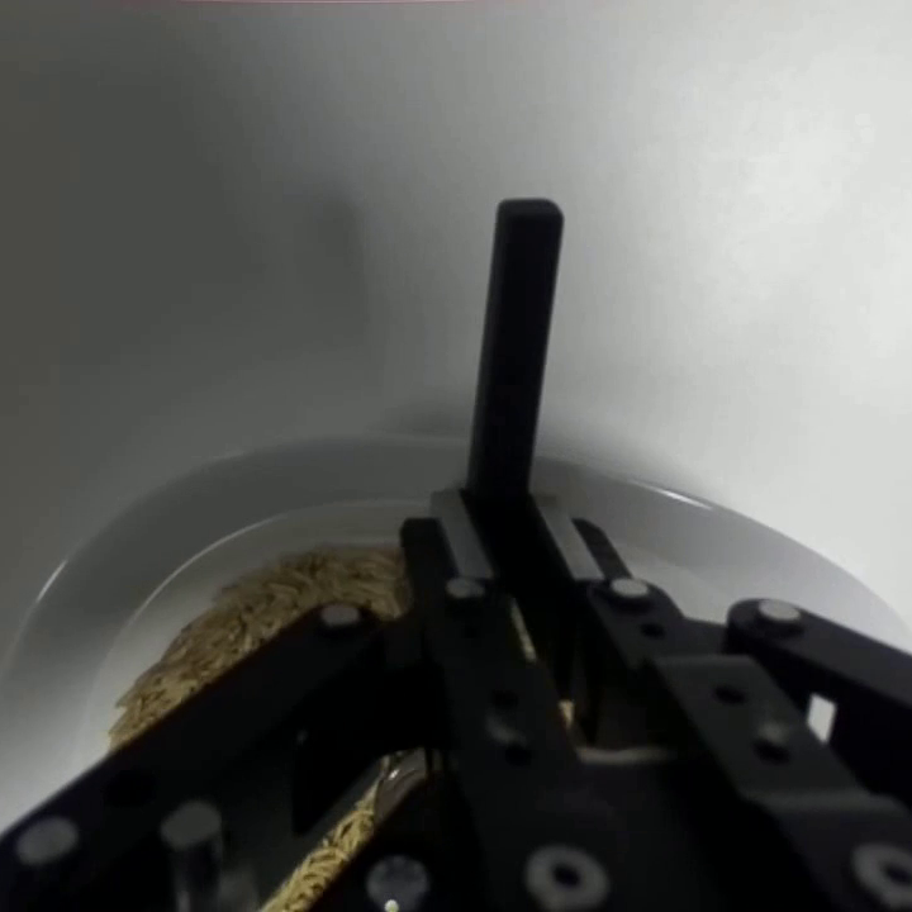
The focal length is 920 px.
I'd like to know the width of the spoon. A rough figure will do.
11 mm
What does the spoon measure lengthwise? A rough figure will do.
53 mm
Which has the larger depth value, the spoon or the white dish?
The white dish
